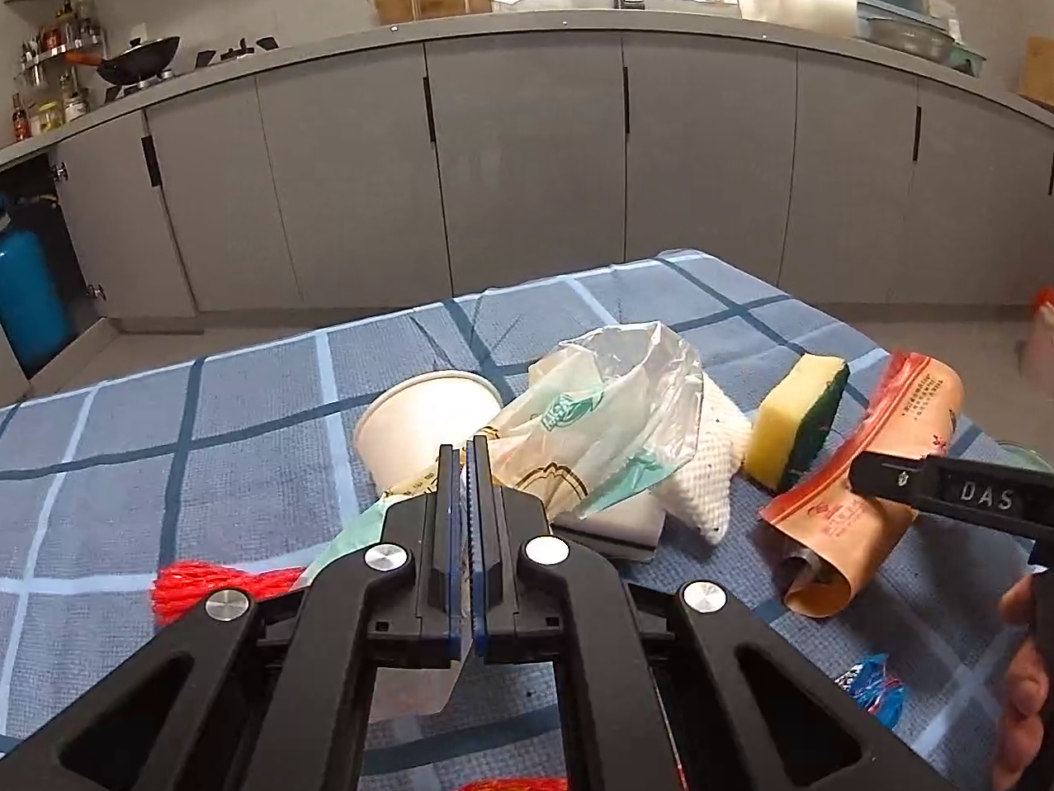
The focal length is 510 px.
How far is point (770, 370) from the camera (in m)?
0.294
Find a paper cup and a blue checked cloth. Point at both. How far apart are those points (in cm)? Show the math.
Paper cup: at (429, 410), depth ≈ 20.5 cm
Blue checked cloth: at (58, 548), depth ≈ 21.1 cm
Difference in the image plane ≈ 24.2 cm
Depth difference = 21.1 − 20.5 = 0.6 cm
Distance = √(difference in the image plane² + depth difference²) = √(24.2² + 0.6²) = 24.2 cm
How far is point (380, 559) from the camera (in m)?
0.075
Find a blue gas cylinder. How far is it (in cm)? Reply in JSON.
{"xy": [16, 276], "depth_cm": 118.8}
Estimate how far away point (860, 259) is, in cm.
102.6
